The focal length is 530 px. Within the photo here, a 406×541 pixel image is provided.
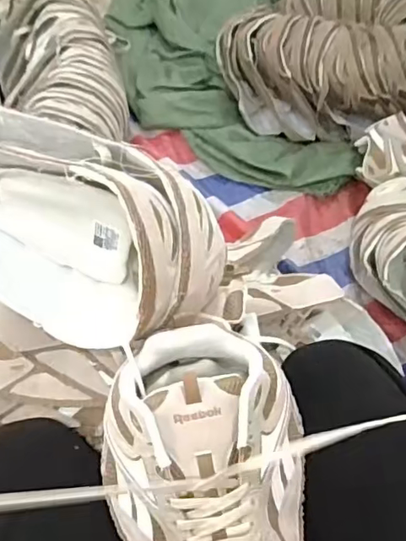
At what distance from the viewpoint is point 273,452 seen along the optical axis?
388mm

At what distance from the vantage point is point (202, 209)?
0.42 meters

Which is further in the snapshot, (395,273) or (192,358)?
(395,273)

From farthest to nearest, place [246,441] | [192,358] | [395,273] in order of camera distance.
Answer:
1. [395,273]
2. [192,358]
3. [246,441]

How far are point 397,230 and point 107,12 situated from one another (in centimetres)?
85.6

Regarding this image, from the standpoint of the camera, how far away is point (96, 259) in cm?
45.8

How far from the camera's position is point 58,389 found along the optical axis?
50.3cm

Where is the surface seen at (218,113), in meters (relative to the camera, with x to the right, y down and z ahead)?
(0.030, -0.296, 1.058)

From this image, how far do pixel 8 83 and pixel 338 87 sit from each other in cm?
61.9

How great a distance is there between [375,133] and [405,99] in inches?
4.16

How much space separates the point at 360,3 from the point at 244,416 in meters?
0.99

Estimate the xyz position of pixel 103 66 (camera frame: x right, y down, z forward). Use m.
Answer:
(-0.178, -0.365, 1.024)

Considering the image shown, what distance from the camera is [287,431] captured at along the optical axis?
0.41m

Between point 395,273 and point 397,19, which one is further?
point 397,19

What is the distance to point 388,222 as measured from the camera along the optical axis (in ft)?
2.81

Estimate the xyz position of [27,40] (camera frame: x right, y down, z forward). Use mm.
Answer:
(-327, -425, 1075)

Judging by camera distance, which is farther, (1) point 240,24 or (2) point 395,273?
(1) point 240,24

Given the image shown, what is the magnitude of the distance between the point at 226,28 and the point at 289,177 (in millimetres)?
312

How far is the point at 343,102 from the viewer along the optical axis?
0.99 metres

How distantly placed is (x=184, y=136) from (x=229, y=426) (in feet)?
2.63

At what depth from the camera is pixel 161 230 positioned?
0.39m

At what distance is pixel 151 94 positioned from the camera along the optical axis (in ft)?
3.55

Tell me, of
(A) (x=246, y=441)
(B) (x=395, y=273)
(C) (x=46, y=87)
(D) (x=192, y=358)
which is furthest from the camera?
(C) (x=46, y=87)
